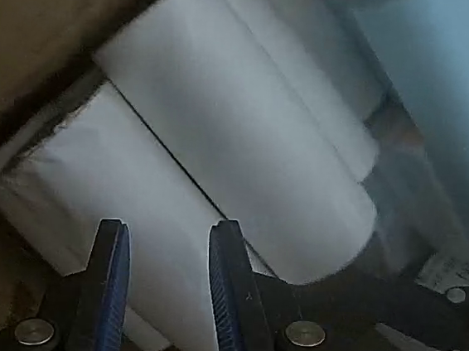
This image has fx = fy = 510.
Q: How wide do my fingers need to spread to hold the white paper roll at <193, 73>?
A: About 4.1 centimeters
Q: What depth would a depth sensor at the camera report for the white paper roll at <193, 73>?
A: About 14.6 centimeters
